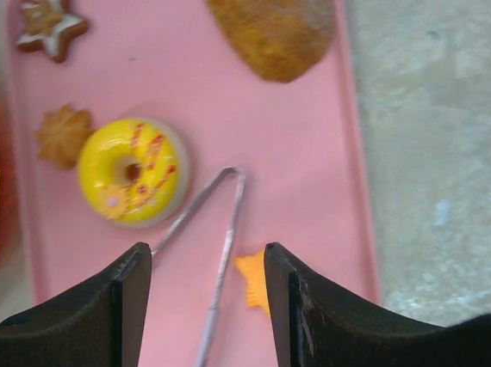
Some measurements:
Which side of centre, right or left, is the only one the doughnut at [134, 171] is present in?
Left.
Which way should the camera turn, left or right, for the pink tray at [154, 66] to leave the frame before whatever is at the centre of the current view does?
Right.
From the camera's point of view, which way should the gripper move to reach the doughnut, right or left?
Left.
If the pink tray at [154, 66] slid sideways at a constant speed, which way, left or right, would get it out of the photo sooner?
Left.
